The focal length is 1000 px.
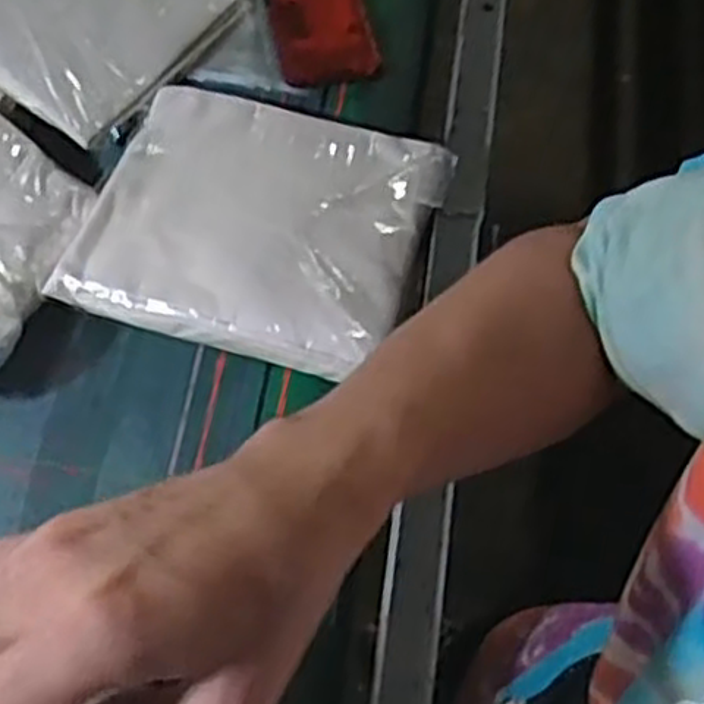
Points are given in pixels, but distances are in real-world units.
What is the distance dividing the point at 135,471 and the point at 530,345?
334mm

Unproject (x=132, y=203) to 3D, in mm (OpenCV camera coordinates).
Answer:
(-149, -101, 685)

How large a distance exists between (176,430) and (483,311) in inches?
12.27

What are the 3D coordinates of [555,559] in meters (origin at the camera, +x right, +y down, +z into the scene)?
(0.199, 0.203, 0.966)

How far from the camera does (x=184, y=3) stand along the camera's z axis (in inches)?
30.61

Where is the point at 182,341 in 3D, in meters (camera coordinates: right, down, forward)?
(-0.111, -0.007, 0.661)

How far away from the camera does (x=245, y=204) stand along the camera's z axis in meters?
0.687

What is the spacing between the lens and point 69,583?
26.3 centimetres

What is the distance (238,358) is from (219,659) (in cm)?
40.9

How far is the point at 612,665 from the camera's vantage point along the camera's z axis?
44.2 cm

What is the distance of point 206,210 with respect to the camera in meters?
0.683

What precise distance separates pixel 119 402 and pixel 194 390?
48mm

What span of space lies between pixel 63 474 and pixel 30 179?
0.206m

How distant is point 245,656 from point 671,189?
0.818 ft

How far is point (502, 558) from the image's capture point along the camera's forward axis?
96.5cm

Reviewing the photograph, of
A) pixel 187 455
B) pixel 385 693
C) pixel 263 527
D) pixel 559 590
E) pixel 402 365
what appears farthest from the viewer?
pixel 559 590

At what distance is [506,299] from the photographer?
0.399 m

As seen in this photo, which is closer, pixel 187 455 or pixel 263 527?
pixel 263 527

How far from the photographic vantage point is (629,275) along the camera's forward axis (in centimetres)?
38.7

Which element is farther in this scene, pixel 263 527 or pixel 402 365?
pixel 402 365

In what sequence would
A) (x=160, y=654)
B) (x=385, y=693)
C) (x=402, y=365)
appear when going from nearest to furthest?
(x=160, y=654), (x=402, y=365), (x=385, y=693)

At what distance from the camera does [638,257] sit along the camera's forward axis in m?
0.385

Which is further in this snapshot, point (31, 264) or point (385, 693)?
point (31, 264)
